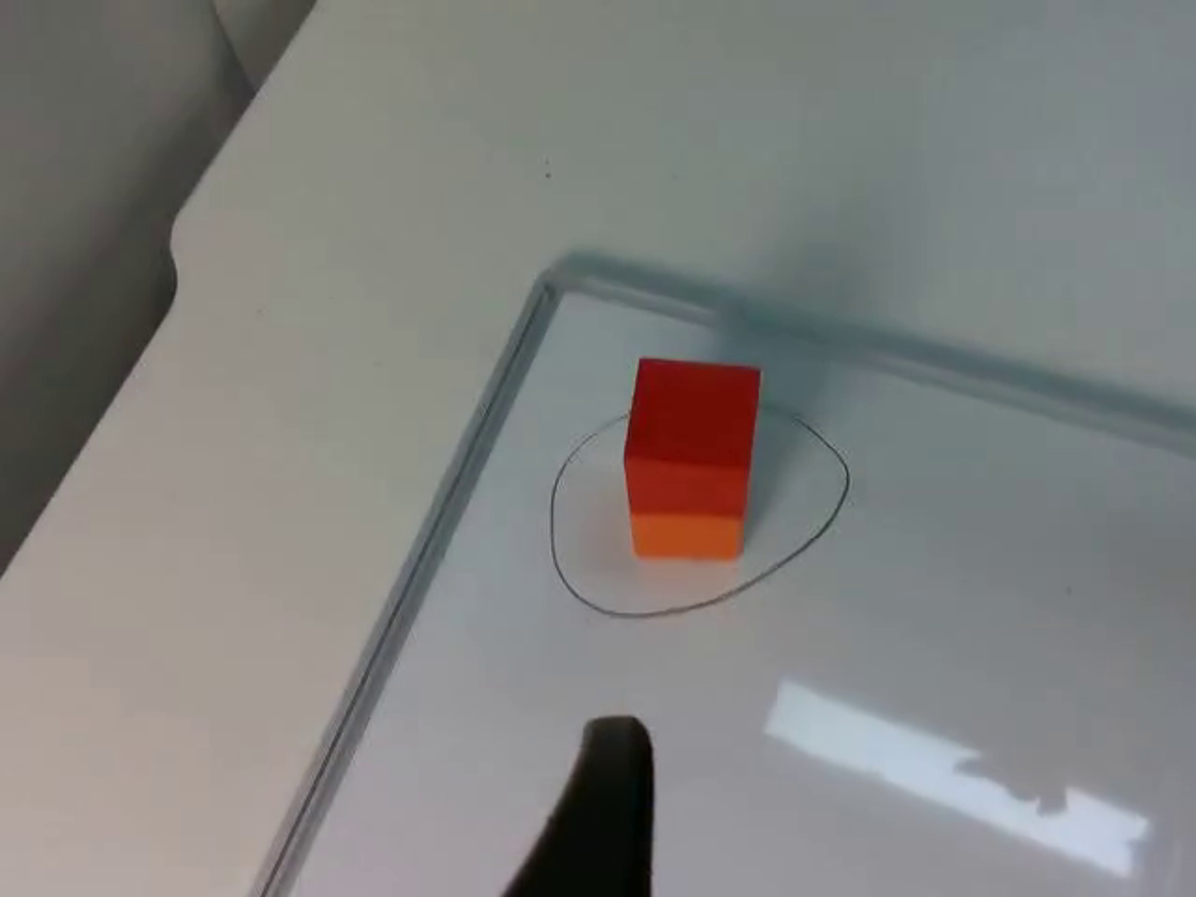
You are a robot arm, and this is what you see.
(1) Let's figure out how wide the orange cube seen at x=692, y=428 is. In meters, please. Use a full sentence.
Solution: The span of the orange cube seen at x=692, y=428 from edge to edge is 0.050 meters.
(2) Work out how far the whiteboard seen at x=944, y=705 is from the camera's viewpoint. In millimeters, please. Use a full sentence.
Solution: Relative to the camera, the whiteboard seen at x=944, y=705 sits at a depth of 503 millimeters.
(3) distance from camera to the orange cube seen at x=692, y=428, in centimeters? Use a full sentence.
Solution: Looking through the camera, the orange cube seen at x=692, y=428 is about 45.5 centimeters away.
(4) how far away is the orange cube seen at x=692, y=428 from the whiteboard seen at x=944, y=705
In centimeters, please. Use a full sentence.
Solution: The whiteboard seen at x=944, y=705 and the orange cube seen at x=692, y=428 sit about 17.2 centimeters from each other.
